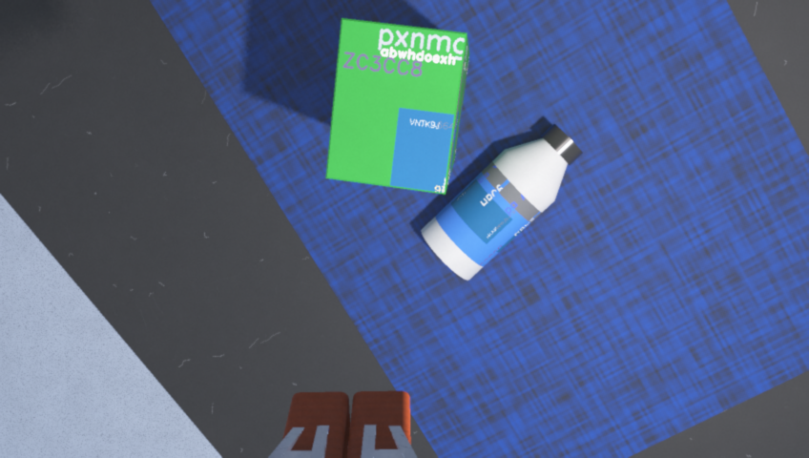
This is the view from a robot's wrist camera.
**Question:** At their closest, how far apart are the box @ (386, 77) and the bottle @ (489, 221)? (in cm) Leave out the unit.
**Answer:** 2

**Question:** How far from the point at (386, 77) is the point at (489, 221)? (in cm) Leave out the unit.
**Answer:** 19

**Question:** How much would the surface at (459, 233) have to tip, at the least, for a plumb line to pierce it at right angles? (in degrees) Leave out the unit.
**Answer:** 17

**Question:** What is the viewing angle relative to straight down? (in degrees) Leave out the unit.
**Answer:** 12

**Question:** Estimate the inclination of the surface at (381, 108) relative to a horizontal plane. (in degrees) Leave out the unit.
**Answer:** 0

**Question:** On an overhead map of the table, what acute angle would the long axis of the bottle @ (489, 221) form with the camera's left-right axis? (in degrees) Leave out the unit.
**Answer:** 45

